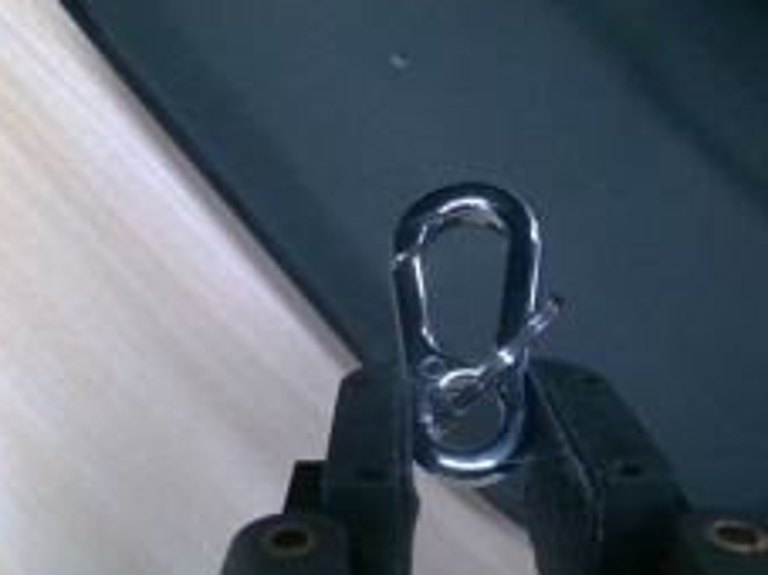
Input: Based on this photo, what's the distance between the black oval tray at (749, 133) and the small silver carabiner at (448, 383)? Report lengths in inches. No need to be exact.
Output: about 6 in
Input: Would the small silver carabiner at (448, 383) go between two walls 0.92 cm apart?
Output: no
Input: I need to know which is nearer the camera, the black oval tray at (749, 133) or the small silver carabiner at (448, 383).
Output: the small silver carabiner
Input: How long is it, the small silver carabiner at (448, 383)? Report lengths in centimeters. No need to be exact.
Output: about 4 cm
